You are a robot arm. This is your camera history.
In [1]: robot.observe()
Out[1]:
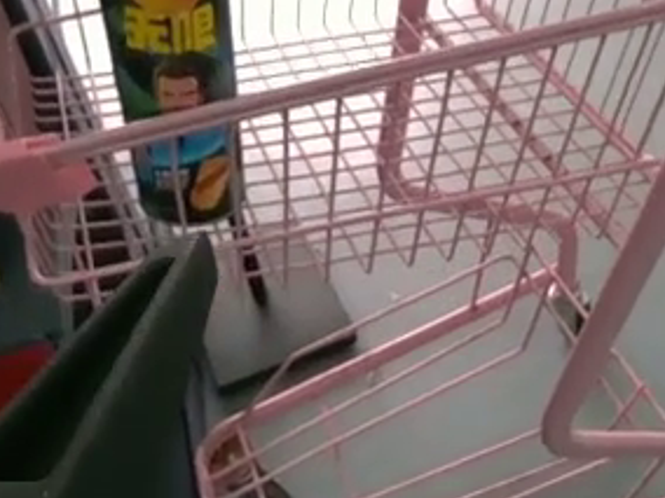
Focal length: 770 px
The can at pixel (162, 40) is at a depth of 0.407 m.
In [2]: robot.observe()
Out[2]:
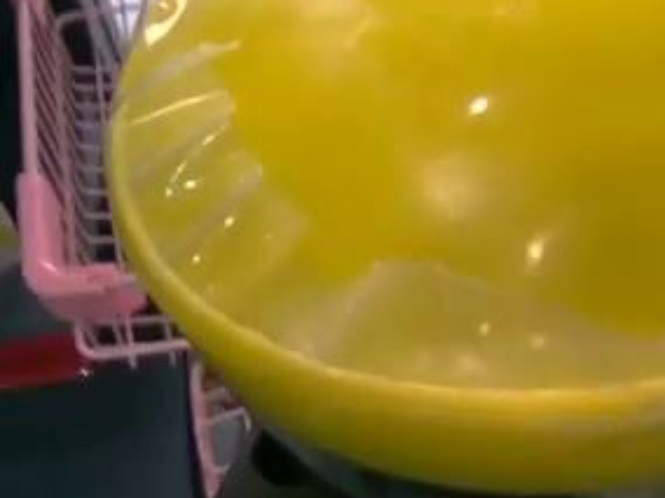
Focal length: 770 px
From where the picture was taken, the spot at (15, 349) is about 0.617 m away.
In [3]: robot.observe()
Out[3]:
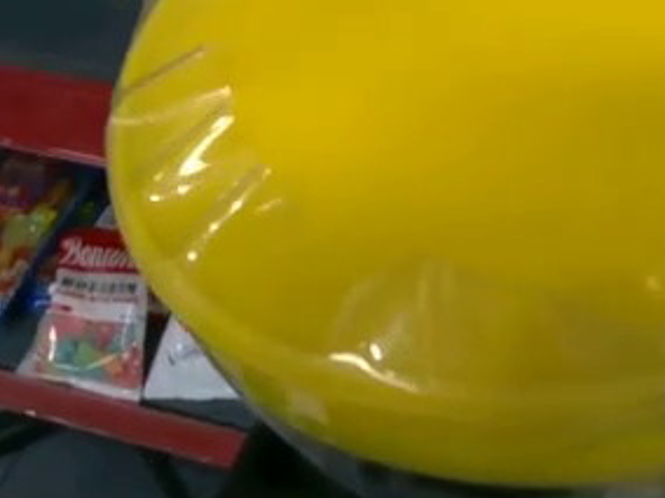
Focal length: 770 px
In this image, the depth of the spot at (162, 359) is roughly 0.752 m.
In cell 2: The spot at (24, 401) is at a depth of 1.010 m.
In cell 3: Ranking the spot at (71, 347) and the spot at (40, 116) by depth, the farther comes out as the spot at (71, 347).
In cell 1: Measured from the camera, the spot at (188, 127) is 0.357 m away.
